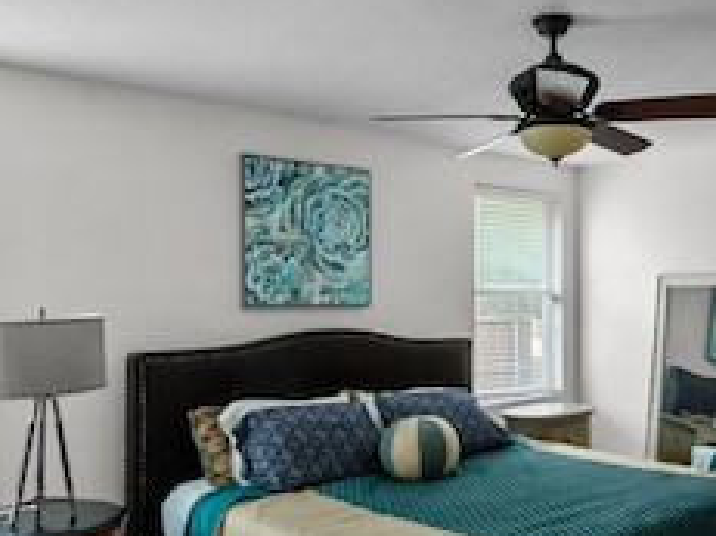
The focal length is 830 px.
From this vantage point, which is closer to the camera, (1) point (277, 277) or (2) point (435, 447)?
(2) point (435, 447)

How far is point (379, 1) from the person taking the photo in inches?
111

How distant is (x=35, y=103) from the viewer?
389 centimetres

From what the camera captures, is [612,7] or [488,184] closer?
[612,7]

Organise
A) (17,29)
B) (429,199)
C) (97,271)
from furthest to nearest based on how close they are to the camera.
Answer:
(429,199), (97,271), (17,29)

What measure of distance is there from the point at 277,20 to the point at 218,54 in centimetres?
52

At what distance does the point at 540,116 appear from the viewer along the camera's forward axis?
112 inches

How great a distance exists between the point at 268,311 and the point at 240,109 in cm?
105

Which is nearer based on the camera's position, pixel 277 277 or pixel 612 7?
pixel 612 7

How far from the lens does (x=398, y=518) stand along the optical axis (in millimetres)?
2957

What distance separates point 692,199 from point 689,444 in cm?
159

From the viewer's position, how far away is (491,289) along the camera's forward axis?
18.2 ft

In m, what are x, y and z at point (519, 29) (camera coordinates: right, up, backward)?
(0.61, 0.87, -3.00)

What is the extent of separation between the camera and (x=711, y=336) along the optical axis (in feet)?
16.1

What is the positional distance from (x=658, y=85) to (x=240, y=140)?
2.11 meters

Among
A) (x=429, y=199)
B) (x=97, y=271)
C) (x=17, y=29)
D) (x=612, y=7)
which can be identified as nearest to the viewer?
(x=612, y=7)

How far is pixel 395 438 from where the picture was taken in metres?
3.62

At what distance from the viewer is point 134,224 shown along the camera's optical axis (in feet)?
13.5

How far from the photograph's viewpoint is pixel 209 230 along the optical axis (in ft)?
14.2

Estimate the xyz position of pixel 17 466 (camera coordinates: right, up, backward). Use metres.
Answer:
(-1.40, -0.85, -3.78)

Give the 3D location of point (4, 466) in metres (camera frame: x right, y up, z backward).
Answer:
(-1.44, -0.85, -3.76)

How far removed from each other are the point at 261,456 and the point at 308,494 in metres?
0.28

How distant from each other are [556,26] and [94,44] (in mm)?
1799
